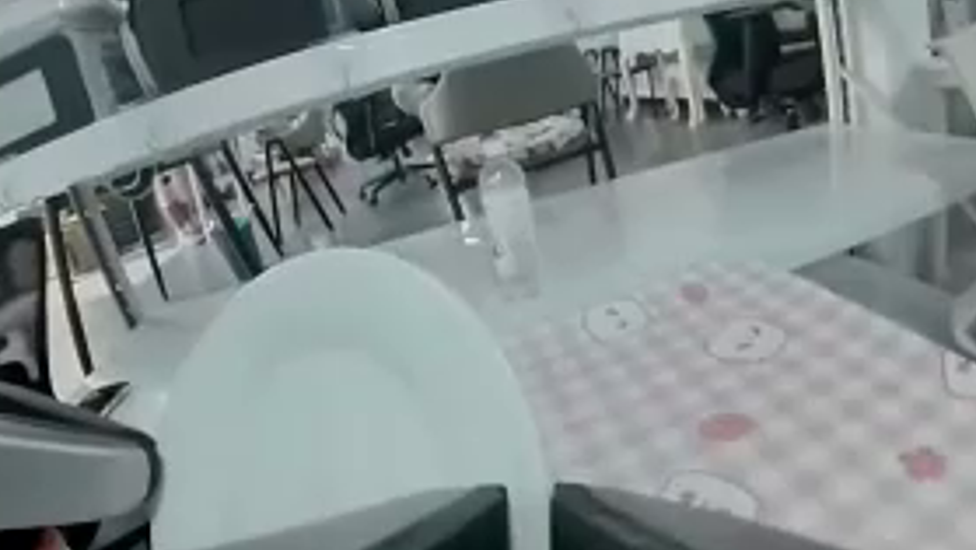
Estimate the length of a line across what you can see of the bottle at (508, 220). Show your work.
True size ≈ 20.2 cm
Endpoints: (495, 140), (520, 289)
Apparent size = √((520 − 495)² + (289 − 140)²) = 151 px
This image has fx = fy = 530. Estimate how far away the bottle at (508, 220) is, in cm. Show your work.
Distance from the camera = focal length × true size ÷ apparent size = 530 × 20.2 ÷ 151 = 70.9 cm
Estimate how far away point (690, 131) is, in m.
3.58
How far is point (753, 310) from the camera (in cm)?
56.0
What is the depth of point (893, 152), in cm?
107.4
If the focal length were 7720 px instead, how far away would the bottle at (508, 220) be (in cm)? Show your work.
Distance from the camera = focal length × true size ÷ apparent size = 7720 × 20.2 ÷ 151 = 1032.7 cm
